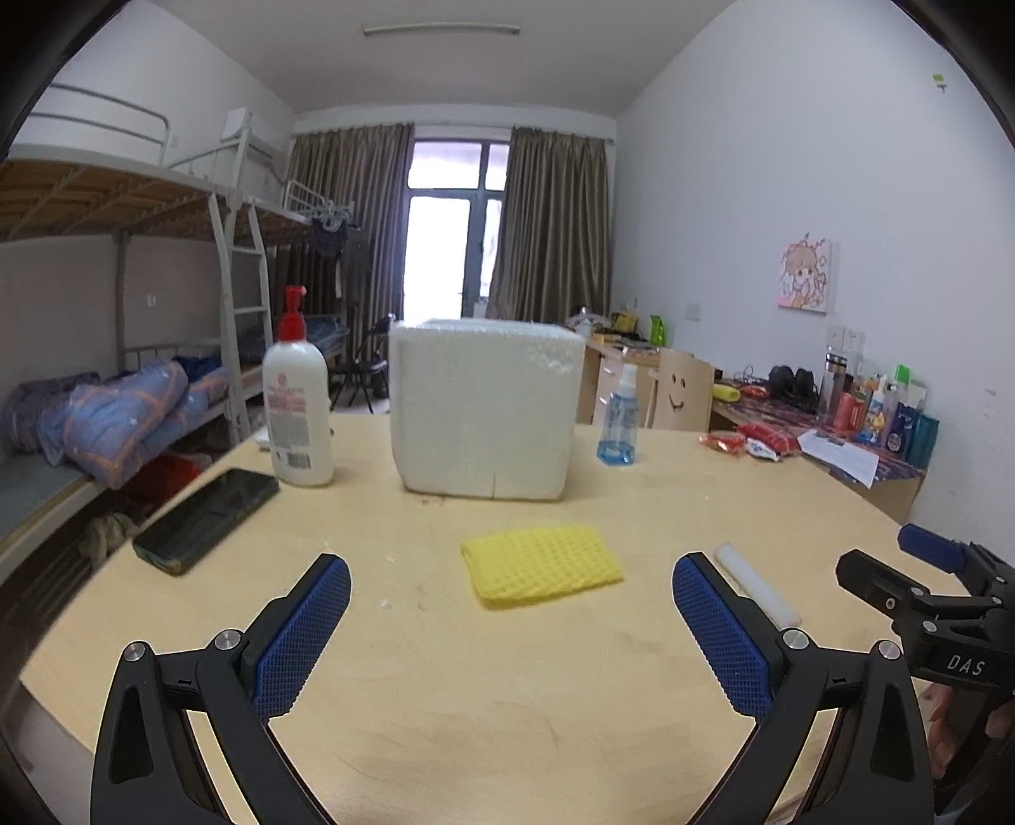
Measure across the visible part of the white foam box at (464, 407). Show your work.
True size ≈ 17.2 cm
Endpoints: (388, 402), (577, 415)
Size in the image = sqrt((577 - 388)^2 + (415 - 402)^2) = 189 px
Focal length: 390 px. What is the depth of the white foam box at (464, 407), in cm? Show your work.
Depth = focal length * true size / size in the image = 390 * 17.2 / 189 = 35.5 cm
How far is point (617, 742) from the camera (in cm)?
14.7
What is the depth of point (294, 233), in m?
2.44
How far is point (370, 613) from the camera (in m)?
0.22
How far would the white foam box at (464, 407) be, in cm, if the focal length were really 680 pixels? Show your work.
Depth = focal length * true size / size in the image = 680 * 17.2 / 189 = 61.9 cm
